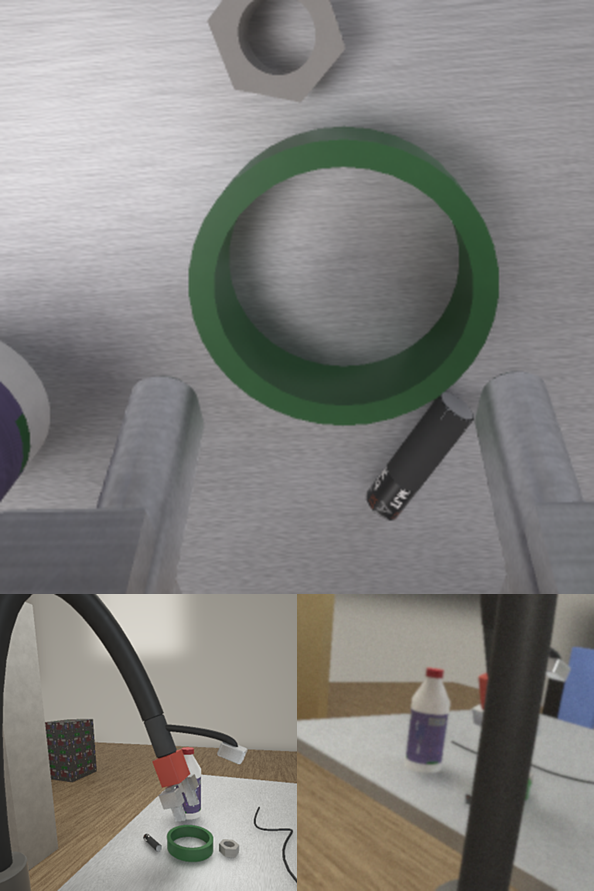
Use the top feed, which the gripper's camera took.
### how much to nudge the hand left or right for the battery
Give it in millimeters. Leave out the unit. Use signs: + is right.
+28

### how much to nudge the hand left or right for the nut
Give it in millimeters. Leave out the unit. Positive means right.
-26

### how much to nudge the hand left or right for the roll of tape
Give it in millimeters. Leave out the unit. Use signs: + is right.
+2

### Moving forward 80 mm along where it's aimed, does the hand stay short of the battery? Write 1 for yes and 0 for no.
0

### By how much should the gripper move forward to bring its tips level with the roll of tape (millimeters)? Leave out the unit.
47

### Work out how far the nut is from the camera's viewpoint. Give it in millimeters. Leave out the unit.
160

